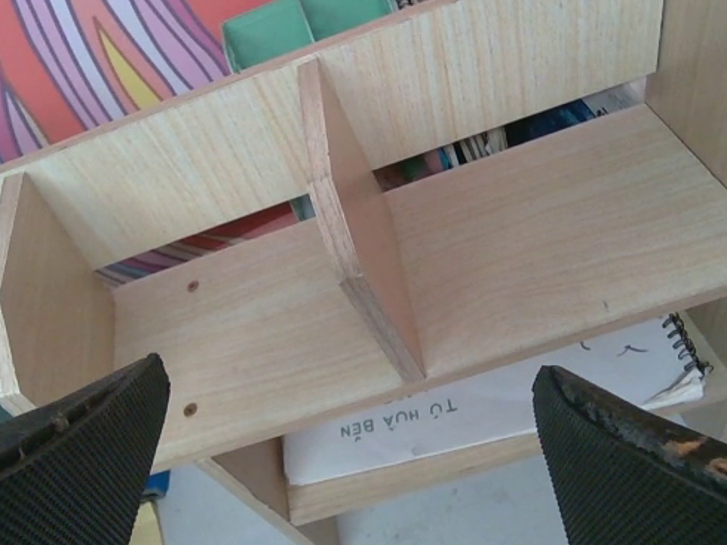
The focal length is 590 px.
Distance from the end of the fingers to the bookshelf @ [681, 202], please.
Answer:
Roughly 10in.
Is the gripper's aim off the divider @ [355, 224] by no more than 0.7in?
Answer:
No.
In the left-right direction, how far is the spiral notebook @ [646, 363] from the fingers?
Answer:
Right by 7in.
How far ahead of the fingertips is the divider @ [355, 224], measured along the gripper's pointing direction?
Answer:
Roughly 4in.
